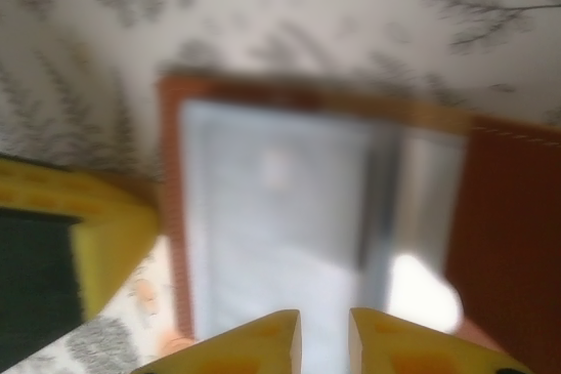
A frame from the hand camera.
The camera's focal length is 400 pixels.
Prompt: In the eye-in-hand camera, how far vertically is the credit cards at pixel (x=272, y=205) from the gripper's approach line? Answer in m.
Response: Up: 0.018 meters

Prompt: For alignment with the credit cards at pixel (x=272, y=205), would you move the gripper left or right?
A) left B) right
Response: A

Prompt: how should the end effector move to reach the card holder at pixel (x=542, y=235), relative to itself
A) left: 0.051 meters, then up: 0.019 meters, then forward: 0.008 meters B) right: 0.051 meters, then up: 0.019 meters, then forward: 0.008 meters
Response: B

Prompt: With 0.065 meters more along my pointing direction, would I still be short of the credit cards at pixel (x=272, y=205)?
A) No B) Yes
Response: A

